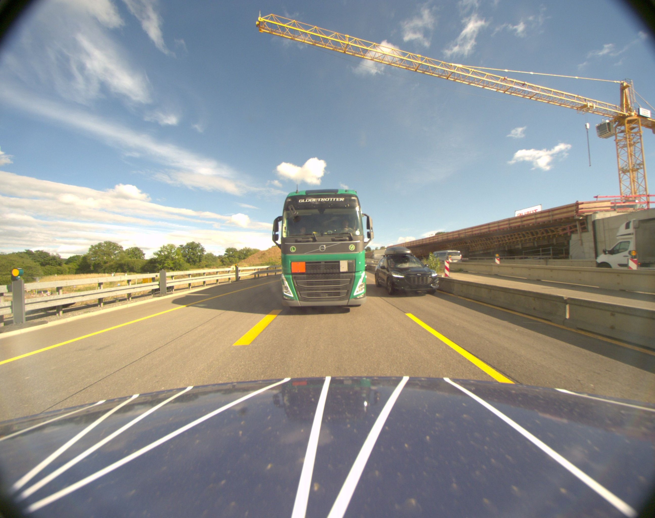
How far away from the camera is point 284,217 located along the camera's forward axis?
254 inches

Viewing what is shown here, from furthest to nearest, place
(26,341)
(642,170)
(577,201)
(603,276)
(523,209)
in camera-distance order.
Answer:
(642,170) > (523,209) > (577,201) > (603,276) > (26,341)

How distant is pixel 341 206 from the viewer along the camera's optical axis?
681 centimetres

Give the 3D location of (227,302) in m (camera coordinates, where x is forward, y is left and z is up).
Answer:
(9.67, 4.24, -1.71)

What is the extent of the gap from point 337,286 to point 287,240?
2.32 m

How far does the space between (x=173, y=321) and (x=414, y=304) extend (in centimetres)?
772

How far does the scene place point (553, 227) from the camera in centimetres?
2573

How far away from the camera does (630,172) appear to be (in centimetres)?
3866

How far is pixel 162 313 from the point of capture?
7.99 m

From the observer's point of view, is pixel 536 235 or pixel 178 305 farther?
pixel 536 235

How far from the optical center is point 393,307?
7681 mm

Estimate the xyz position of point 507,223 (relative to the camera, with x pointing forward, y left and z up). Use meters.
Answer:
(30.12, -23.38, 5.02)

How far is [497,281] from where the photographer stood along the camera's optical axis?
13.3 m

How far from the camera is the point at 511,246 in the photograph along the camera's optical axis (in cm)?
3236

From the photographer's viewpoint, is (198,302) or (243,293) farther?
(243,293)

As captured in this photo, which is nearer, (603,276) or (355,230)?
(355,230)

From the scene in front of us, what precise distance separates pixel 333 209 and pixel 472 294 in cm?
562

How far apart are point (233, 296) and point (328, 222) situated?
22.0 feet

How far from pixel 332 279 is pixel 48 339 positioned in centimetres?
702

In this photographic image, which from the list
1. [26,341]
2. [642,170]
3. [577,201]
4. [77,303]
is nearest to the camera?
[26,341]

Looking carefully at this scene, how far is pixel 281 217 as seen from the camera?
6313 millimetres

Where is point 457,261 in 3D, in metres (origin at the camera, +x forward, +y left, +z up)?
(26.15, -14.62, 0.04)

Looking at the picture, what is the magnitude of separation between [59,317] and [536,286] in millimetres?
18840
